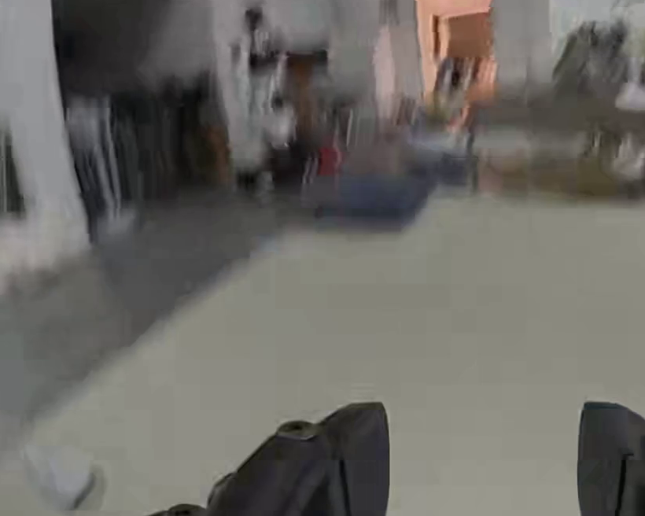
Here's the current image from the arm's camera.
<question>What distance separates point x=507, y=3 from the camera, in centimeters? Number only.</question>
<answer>519</answer>
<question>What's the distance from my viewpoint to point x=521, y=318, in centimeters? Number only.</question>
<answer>58</answer>
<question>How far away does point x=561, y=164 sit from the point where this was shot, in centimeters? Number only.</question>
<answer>175</answer>
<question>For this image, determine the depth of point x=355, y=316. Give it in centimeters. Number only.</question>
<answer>68</answer>
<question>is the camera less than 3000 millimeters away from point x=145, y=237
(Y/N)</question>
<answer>N.</answer>
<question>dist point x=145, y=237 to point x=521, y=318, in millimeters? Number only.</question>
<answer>3485</answer>
